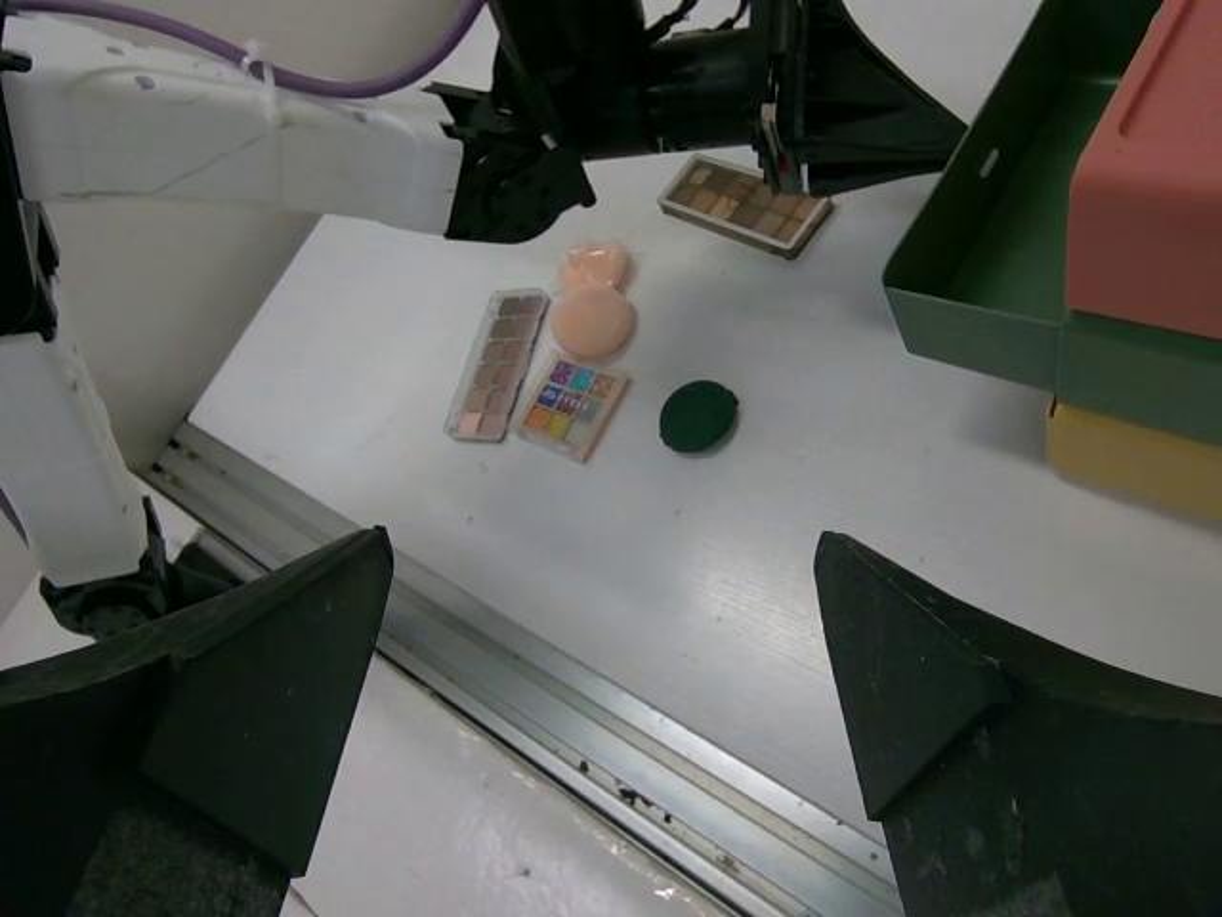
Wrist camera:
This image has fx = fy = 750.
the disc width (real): 5.3 cm
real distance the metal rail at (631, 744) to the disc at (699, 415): 20.4 cm
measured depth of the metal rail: 42.3 cm
